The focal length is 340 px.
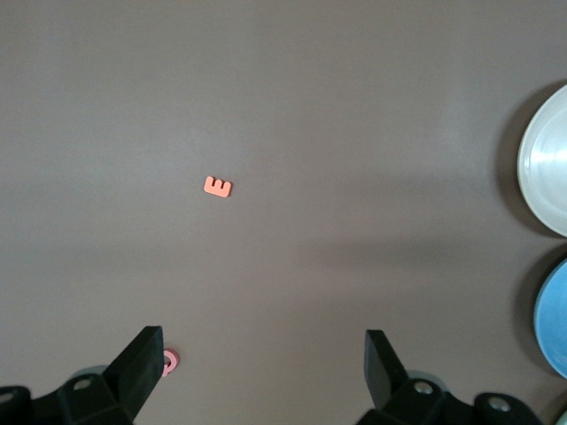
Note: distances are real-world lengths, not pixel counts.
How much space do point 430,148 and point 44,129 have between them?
0.494 metres

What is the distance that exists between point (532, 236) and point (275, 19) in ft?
1.389

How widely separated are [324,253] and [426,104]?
0.225 metres

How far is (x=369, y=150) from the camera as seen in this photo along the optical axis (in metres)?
0.430

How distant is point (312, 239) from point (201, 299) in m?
0.171

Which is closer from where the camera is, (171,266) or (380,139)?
(380,139)

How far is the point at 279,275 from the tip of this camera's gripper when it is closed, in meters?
0.292

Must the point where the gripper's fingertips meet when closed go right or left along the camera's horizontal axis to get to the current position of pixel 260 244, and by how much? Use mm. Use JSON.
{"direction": "left", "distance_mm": 24}

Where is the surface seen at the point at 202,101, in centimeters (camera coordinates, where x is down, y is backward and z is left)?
(-14.5, -43.0, 10.5)

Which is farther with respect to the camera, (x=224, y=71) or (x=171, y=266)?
(x=171, y=266)

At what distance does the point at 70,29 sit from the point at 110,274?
0.315 metres

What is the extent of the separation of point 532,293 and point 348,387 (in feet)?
0.898

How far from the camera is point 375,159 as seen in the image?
431mm

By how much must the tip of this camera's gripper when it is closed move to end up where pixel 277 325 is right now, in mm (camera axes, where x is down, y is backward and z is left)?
(86, -301, 1)

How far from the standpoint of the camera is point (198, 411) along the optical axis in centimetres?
48.8

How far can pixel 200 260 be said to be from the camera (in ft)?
1.502

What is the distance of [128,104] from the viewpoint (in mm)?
434

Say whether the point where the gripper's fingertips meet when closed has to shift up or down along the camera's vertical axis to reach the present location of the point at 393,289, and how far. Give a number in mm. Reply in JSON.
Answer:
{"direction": "down", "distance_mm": 34}

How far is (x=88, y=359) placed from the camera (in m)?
0.483

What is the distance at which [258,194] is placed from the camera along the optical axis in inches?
17.42

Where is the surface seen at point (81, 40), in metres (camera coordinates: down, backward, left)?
(-0.220, -0.425, 0.255)

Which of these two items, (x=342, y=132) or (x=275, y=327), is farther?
(x=275, y=327)

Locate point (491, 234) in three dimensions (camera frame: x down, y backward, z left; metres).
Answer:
(0.023, -0.438, -0.263)

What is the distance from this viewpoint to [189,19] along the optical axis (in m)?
0.417

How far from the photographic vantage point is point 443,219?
438mm
